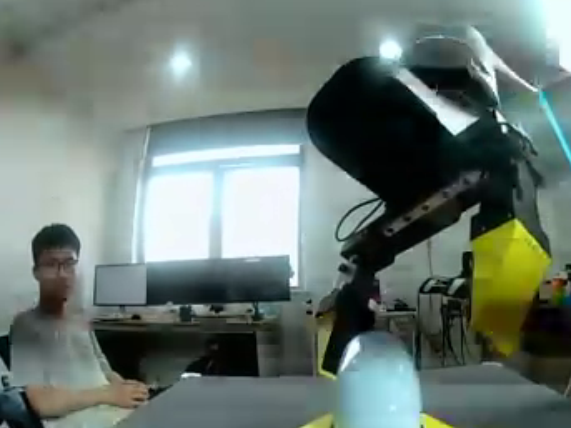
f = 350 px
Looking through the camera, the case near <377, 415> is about 0.3 ft away.
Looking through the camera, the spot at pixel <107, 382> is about 3.5 ft away.
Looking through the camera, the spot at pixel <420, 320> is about 7.3 ft away.
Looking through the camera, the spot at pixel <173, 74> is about 8.2 ft away.
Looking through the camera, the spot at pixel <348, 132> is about 0.6 ft away.
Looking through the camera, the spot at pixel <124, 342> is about 8.2 ft away.
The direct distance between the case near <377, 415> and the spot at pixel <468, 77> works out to 0.7 ft.
